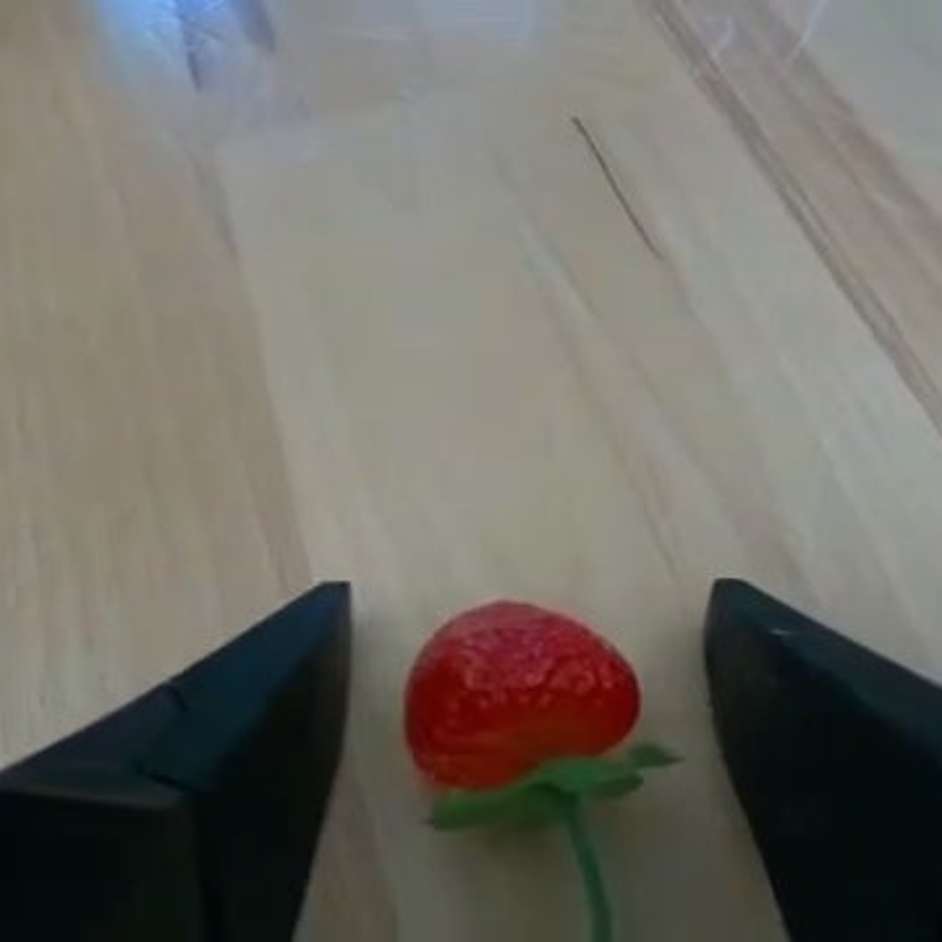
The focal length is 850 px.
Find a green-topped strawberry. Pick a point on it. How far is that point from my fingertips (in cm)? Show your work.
Where the fingertips would meet: pixel (520, 627), depth ≈ 11.0 cm
Green-topped strawberry: pixel (524, 684), depth ≈ 8.6 cm
Forward = object depth - fingertip depth = 8.6 - 11.0 = -2.4 cm
Right of the fingertips ≈ -0.2 cm
Down from the fingertips ≈ 0.2 cm
Distance = sqrt(forward^2 + right^2 + down^2) = sqrt((-2.4)^2 + (-0.2)^2 + 0.2^2) = 2.4 cm
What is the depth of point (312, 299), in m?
0.13
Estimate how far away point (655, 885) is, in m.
0.09
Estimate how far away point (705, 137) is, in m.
0.15
